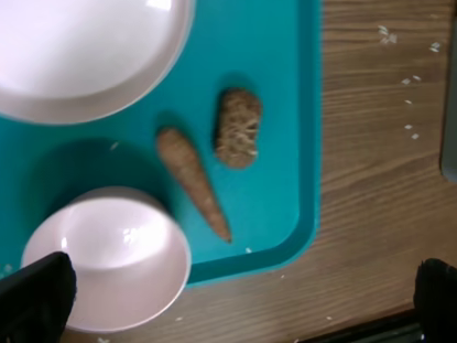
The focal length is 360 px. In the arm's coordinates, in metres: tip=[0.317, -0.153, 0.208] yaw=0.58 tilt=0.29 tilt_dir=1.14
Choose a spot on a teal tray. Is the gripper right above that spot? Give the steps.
Teal tray: at (7, 168)
Going straight down, the gripper lands at: (182, 110)
Gap right in the picture ≈ -0.136 m
Gap up in the picture ≈ -0.040 m
Picture right, in the arm's axes = (cos(yaw), sin(yaw)) = (cos(0.58), sin(0.58)) = (0.836, 0.548)
Picture up, in the arm's axes = (-sin(yaw), cos(yaw)) = (-0.548, 0.836)
Move = gap right × picture right + gap up × picture up = -0.136 × (0.836, 0.548) + (-0.040) × (-0.548, 0.836) = (-0.092, -0.108) m
Target = tip + move = (0.317, -0.153) + (-0.092, -0.108) = (0.225, -0.261) m
Length of the move = √((-0.092)² + (-0.108)²) = 0.142 m
Lined up (within 0.02 m)? 0.142 ≥ 0.02, so no
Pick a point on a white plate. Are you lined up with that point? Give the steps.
White plate: at (45, 27)
Going straight down, the gripper lands at: (182, 110)
Gap right in the picture ≈ -0.092 m
Gap up in the picture ≈ 0.064 m
Picture right, in the arm's axes = (cos(yaw), sin(yaw)) = (cos(0.58), sin(0.58)) = (0.836, 0.548)
Picture up, in the arm's axes = (-sin(yaw), cos(yaw)) = (-0.548, 0.836)
Move = gap right × picture right + gap up × picture up = -0.092 × (0.836, 0.548) + 0.064 × (-0.548, 0.836) = (-0.112, 0.003) m
Target = tip + move = (0.317, -0.153) + (-0.112, 0.003) = (0.205, -0.150) m
Length of the move = √((-0.112)² + 0.003²) = 0.112 m
Lined up (within 0.02 m)? 0.112 ≥ 0.02, so no
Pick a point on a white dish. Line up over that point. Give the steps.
White dish: at (121, 239)
Going straight down, the gripper lands at: (182, 110)
Gap right in the picture ≈ -0.057 m
Gap up in the picture ≈ -0.109 m
Picture right, in the arm's axes = (cos(yaw), sin(yaw)) = (cos(0.58), sin(0.58)) = (0.836, 0.548)
Picture up, in the arm's axes = (-sin(yaw), cos(yaw)) = (-0.548, 0.836)
Move = gap right × picture right + gap up × picture up = -0.057 × (0.836, 0.548) + (-0.109) × (-0.548, 0.836) = (0.012, -0.122) m
Target = tip + move = (0.317, -0.153) + (0.012, -0.122) = (0.329, -0.275) m
Length of the move = √(0.012² + (-0.122)²) = 0.123 m
Lined up before the move (within 0.02 m)? 0.123 ≥ 0.02, so no
